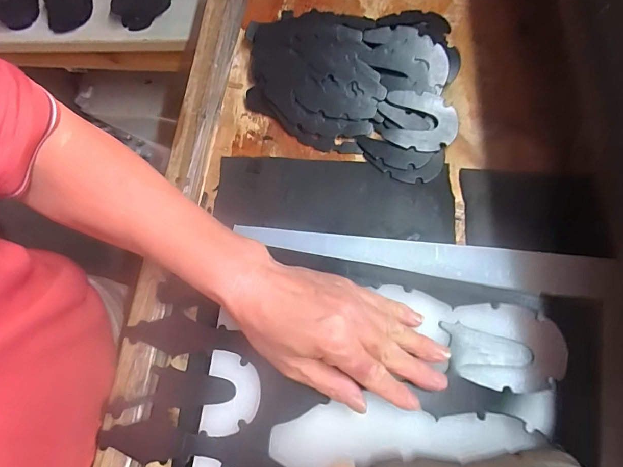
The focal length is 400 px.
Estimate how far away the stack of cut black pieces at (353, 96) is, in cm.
44.1
